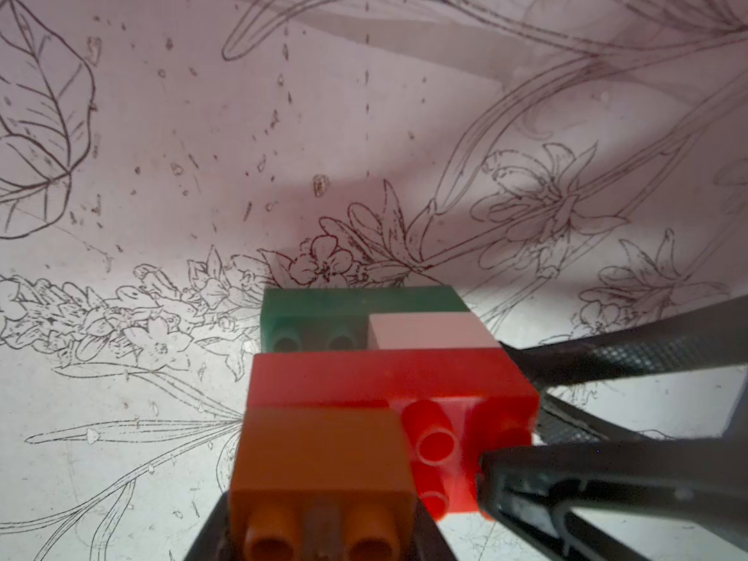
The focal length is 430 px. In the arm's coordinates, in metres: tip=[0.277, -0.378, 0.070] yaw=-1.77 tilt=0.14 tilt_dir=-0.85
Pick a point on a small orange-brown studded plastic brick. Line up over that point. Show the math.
Small orange-brown studded plastic brick: at (324, 491)
Spot straight below the gripper: (324, 519)
Offset right in the picture ~ -0.001 m
Offset up in the picture ~ 0.024 m
Picture right, in the arm's axes = (cos(yaw), sin(yaw)) = (cos(-1.77), sin(-1.77)) = (-0.198, -0.980)
Picture up, in the arm's axes = (-sin(yaw), cos(yaw)) = (0.980, -0.198)
Move = offset right * picture right + offset up * picture up = -0.001 * (-0.198, -0.980) + 0.024 * (0.980, -0.198) = (0.024, -0.004) m
Target = tip + move = (0.277, -0.378) + (0.024, -0.004) = (0.301, -0.382) m
Distance to move = sqrt(0.024**2 + (-0.004)**2) = 0.024 m
Lined up already (within 0.02 m)? 0.024 >= 0.02, so no
